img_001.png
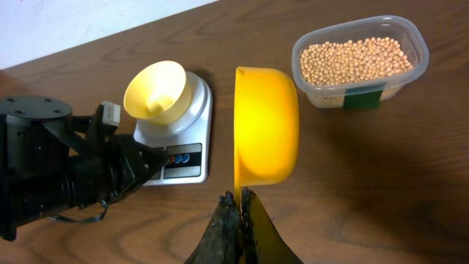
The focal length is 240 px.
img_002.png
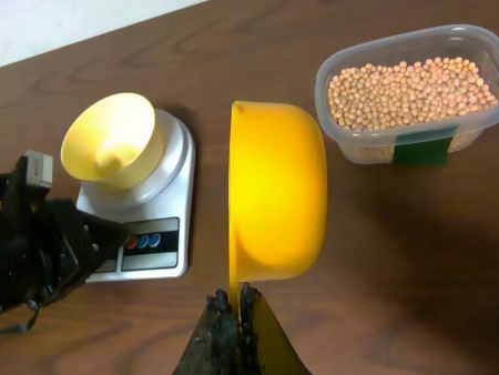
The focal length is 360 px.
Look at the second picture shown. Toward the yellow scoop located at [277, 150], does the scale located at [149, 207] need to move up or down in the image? up
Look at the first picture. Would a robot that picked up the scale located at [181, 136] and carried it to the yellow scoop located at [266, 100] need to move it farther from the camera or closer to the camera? closer
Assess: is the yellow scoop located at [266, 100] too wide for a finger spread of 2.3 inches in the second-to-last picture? No.
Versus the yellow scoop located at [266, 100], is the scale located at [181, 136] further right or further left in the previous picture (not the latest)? left
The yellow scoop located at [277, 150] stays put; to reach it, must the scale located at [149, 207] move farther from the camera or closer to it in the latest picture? closer
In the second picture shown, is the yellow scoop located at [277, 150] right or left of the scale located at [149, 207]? right
